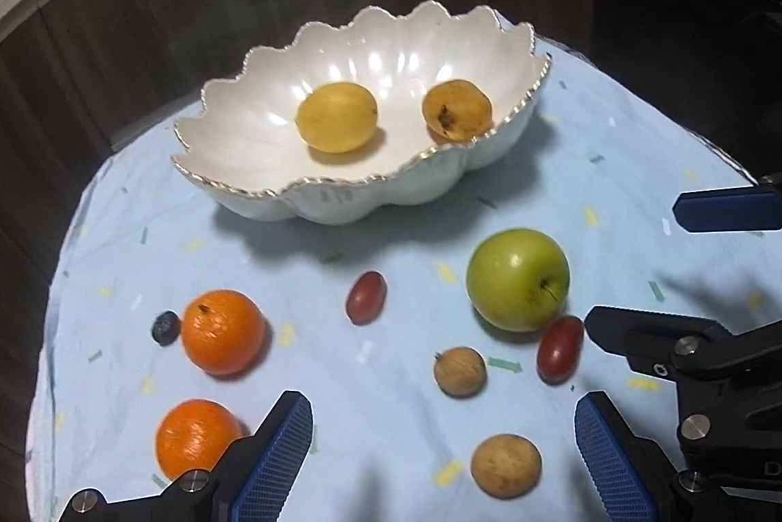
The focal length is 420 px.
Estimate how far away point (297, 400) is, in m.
0.105
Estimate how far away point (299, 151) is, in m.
0.311
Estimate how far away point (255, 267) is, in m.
0.249
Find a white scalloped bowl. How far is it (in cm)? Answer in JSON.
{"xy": [255, 142], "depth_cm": 31.5}
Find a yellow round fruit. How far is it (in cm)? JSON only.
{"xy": [337, 116], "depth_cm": 26.3}
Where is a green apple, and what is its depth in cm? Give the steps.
Location: (516, 278)
Edge pixels: (518, 228), (518, 334)
Span in the image = 334 - 228 = 106 px
Real span ≈ 4.7 cm
Depth = focal length · real span / span in the image = 420 · 4.7 / 106 = 18.6 cm
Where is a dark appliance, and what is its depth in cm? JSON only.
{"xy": [709, 25], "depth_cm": 45.0}
